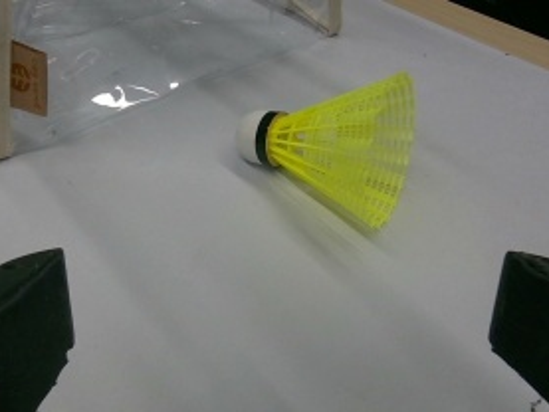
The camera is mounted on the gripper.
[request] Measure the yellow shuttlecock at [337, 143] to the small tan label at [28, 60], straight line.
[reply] 14.6 cm
